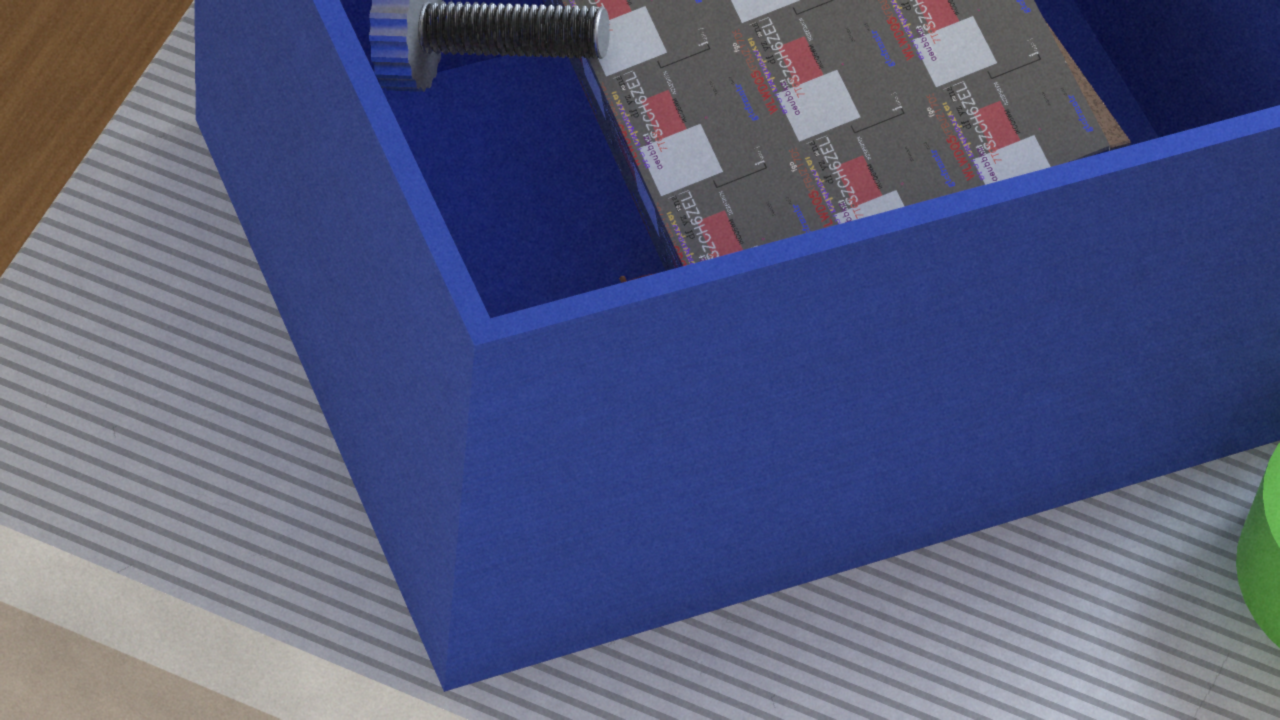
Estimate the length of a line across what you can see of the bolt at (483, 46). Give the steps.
Physical span: about 8.7 cm
Edges: (371, 46), (607, 46)
Span in pixels = 607 - 371 = 236 px
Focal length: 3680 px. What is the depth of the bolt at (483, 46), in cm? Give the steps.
Depth = focal length * physical span / span in pixels = 3680 * 8.7 / 236 = 135.7 cm
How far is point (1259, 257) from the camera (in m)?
1.385
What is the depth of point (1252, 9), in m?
1.489
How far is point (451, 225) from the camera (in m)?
1.535
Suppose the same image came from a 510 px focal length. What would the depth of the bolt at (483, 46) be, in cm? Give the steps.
Depth = focal length * physical span / span in pixels = 510 * 8.7 / 236 = 18.8 cm
